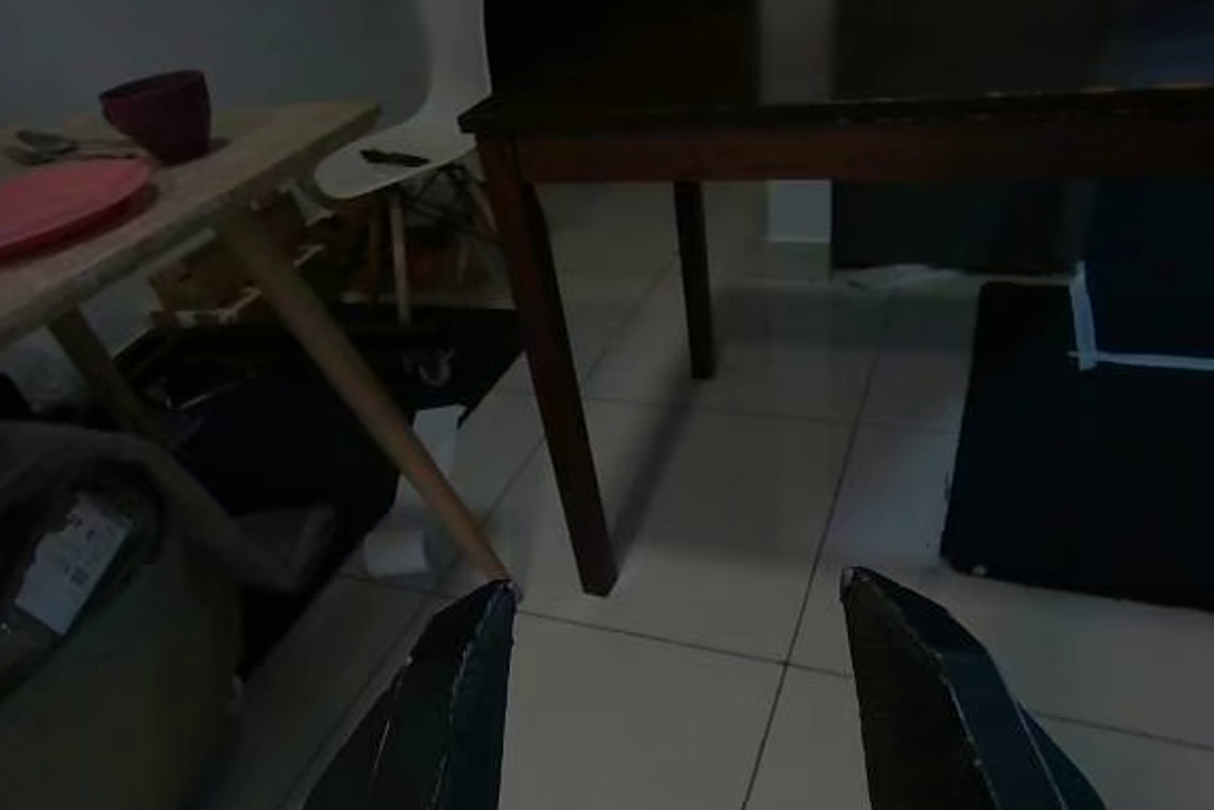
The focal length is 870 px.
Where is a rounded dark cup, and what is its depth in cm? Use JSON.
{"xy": [161, 111], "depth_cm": 72.9}
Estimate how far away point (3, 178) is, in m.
0.792
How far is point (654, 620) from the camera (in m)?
1.093
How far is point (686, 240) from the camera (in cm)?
134.6
